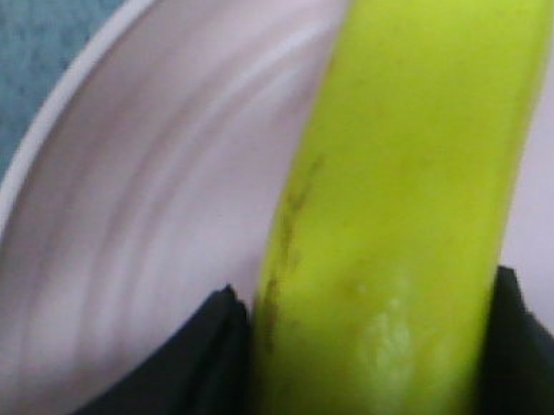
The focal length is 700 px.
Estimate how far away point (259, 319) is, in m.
0.12
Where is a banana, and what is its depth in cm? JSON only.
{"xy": [382, 256], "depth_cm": 11.0}
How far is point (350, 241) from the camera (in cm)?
11.2
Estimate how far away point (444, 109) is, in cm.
12.1
